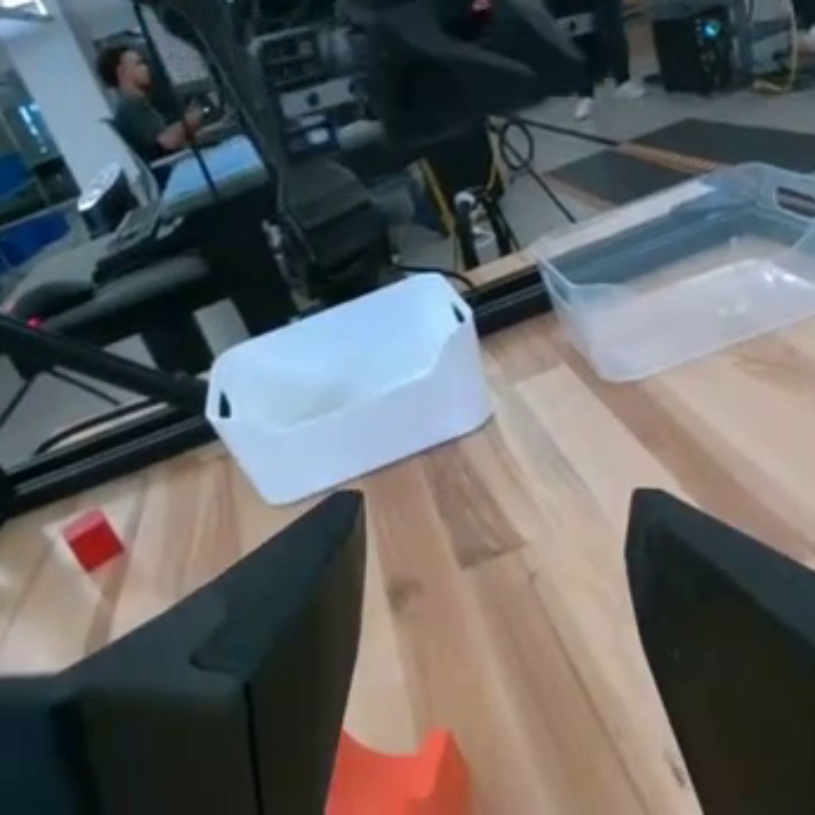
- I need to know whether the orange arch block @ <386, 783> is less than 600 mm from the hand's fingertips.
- Yep.
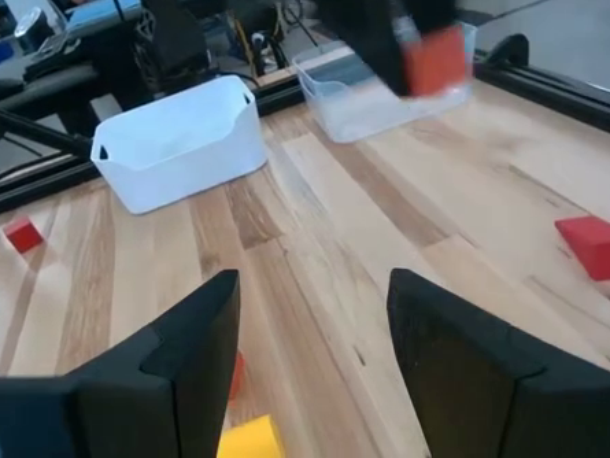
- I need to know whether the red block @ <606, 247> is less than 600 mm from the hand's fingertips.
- Yep.
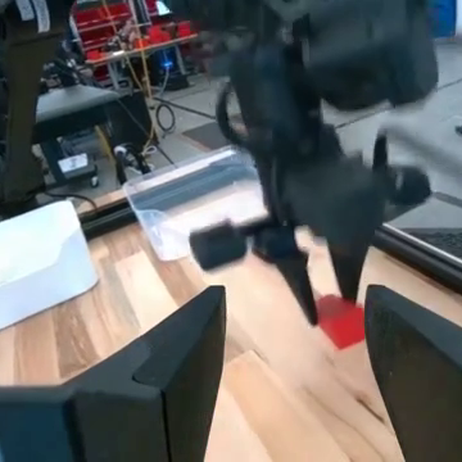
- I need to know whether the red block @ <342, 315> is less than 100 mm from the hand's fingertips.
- Nope.
